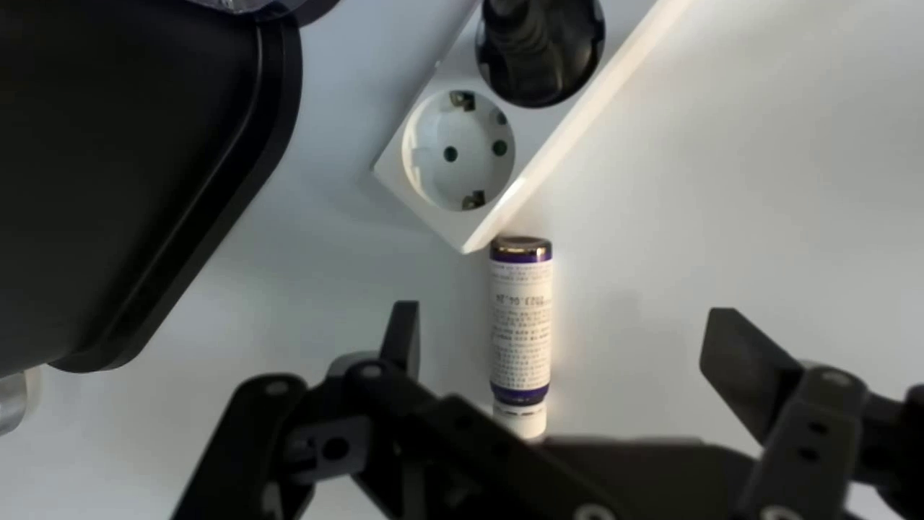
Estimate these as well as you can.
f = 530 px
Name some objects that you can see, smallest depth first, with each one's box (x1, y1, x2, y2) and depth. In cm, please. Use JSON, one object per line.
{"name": "black power plug", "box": [479, 0, 605, 108], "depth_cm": 13.9}
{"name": "white power strip", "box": [374, 0, 693, 254], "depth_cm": 19.1}
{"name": "small purple white bottle", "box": [490, 237, 552, 439], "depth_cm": 19.3}
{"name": "black plastic container", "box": [0, 0, 302, 376], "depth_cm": 20.5}
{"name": "silver metal object", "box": [0, 372, 28, 436], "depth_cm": 31.6}

